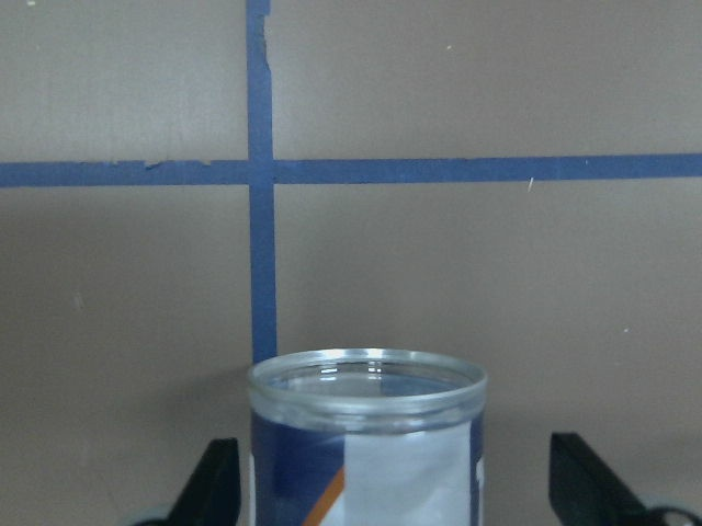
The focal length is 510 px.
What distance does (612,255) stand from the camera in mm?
208

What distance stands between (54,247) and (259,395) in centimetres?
10.7

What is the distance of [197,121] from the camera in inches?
8.00

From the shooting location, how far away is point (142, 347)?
7.95 inches

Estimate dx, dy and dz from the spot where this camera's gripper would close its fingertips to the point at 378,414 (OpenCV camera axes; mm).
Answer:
(-5, -17, -22)

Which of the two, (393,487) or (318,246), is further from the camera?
(318,246)

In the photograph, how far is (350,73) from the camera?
0.673 ft

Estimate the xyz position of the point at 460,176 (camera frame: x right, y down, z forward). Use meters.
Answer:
(0.044, -0.036, 0.206)

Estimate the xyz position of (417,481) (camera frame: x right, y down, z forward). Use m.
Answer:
(0.018, 0.059, 0.139)

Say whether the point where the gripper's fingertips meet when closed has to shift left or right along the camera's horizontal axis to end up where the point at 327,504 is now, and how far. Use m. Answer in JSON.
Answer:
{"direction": "left", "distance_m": 0.019}

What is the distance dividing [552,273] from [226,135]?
0.468 feet

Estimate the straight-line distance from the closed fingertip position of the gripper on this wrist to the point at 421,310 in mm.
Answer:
62

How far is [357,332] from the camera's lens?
0.205 m

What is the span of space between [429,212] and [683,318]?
0.114 metres

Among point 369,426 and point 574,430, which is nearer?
point 369,426

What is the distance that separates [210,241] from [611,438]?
181 millimetres

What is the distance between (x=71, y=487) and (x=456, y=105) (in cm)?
21.7

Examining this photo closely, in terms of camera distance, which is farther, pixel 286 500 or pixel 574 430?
pixel 574 430

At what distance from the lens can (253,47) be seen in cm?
20.4

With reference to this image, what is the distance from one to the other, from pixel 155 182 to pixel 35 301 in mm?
67

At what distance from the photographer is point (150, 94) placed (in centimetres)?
20.3

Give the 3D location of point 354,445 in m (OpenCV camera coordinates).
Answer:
(0.001, 0.049, 0.137)

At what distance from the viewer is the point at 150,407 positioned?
0.202m

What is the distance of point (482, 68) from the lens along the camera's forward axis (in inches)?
8.14

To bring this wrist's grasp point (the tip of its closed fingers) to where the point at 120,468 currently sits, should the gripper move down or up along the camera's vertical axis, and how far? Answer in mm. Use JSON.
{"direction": "down", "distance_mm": 23}
